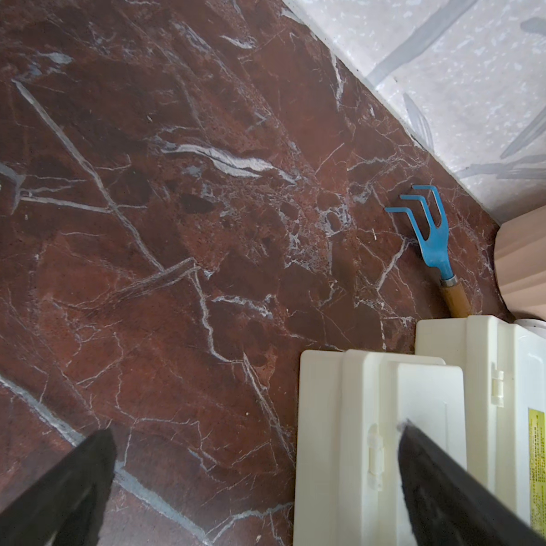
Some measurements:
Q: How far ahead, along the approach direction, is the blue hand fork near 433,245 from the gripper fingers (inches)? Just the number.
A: 10.5
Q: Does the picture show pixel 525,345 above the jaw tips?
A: yes
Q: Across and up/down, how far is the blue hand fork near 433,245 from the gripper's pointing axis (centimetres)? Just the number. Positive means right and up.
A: (20.8, -4.7)
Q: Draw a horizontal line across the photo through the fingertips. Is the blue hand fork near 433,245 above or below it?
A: above
